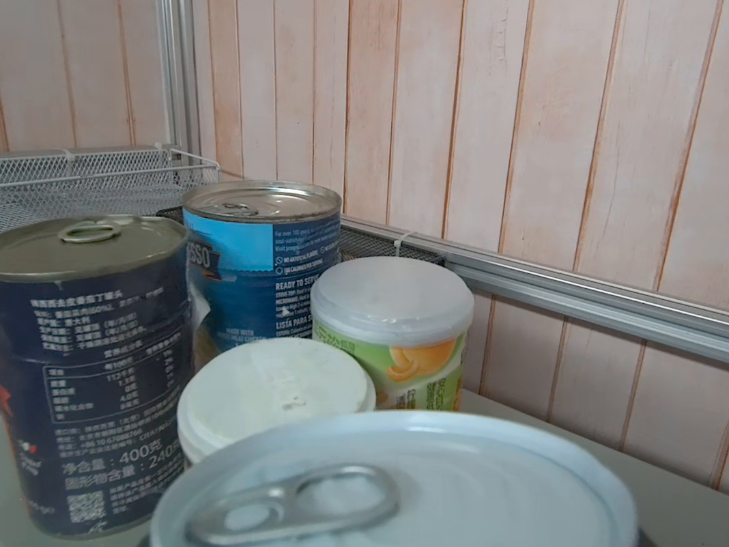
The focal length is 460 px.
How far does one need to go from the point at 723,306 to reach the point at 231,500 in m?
0.41

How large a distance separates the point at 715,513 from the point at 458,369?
5.35 inches

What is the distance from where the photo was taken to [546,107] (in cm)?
39.9

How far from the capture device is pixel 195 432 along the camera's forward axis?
145 millimetres

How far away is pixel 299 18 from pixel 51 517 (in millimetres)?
511

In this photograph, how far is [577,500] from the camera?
8.2cm

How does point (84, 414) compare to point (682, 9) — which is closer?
point (84, 414)

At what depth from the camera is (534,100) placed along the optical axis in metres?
0.40

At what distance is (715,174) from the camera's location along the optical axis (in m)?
0.34

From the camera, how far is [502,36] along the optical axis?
0.41 meters

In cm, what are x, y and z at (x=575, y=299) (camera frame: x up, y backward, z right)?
(-2.1, -39.7, 18.8)

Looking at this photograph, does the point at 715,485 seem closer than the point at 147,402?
No

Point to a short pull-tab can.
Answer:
(398, 545)

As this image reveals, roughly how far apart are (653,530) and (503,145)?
1.051 feet

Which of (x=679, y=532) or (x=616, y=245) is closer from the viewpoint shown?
(x=679, y=532)

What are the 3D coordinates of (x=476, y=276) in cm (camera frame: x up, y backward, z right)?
(-0.1, -44.3, 11.0)

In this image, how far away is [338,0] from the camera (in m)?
0.50

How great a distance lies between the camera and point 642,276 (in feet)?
1.26

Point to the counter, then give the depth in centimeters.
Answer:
(688, 517), 20.6 centimeters
